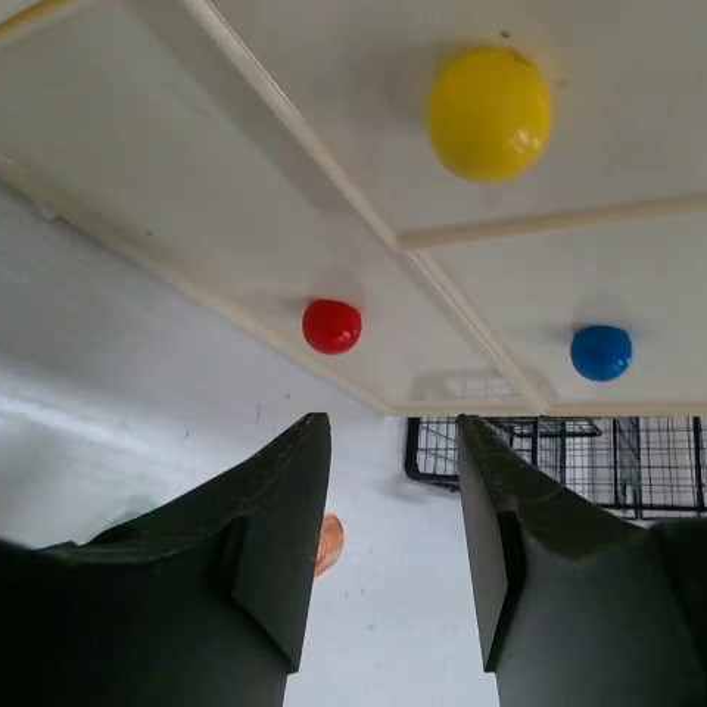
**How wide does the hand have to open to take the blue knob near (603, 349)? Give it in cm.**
1.8 centimeters

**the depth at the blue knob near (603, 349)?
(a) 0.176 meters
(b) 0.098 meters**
a

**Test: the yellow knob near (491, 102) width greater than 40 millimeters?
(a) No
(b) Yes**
a

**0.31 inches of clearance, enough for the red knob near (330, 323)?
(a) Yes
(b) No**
b

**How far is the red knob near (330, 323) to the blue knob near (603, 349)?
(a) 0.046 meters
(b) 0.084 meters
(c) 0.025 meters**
b

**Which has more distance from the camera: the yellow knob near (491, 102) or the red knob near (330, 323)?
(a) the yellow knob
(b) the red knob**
b

